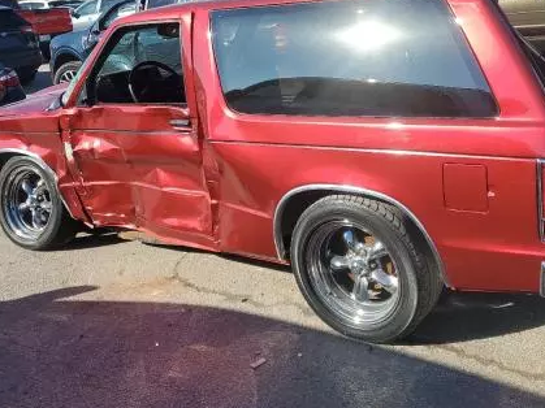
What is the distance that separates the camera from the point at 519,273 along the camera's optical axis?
2.78 metres

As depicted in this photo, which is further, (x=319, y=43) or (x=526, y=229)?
(x=319, y=43)

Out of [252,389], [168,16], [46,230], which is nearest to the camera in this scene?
[252,389]

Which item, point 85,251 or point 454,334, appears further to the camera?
point 85,251

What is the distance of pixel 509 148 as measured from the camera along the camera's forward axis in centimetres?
261

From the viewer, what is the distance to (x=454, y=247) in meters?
2.90

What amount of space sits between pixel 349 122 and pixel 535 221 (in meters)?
0.95

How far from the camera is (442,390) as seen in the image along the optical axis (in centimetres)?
297

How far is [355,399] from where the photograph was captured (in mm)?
2984

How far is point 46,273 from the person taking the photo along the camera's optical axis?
15.5 feet

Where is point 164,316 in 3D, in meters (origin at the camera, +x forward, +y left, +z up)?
(3.93, 0.63, -0.66)

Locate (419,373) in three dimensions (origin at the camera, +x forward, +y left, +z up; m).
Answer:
(3.10, -0.70, -0.80)

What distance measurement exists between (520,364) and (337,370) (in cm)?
87

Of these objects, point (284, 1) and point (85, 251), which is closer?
point (284, 1)

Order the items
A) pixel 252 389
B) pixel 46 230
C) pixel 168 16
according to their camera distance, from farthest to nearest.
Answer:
pixel 46 230 > pixel 168 16 > pixel 252 389

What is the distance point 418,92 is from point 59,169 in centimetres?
276

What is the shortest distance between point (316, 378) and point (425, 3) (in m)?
1.83

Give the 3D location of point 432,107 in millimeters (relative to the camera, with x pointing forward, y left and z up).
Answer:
(2855, -713, 432)

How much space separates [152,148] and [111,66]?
869 mm

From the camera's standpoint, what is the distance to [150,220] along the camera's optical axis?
423 centimetres

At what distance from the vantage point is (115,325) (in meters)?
3.91

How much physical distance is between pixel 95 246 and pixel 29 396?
6.17 ft

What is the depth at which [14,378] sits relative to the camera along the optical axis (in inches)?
137
